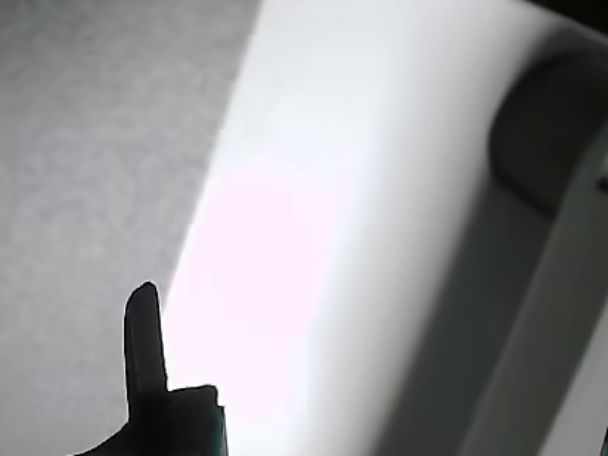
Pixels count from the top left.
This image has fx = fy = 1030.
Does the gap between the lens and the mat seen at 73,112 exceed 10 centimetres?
Yes.
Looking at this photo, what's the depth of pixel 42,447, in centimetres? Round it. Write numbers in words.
Twenty-seven centimetres.
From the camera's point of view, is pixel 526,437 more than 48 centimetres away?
No.
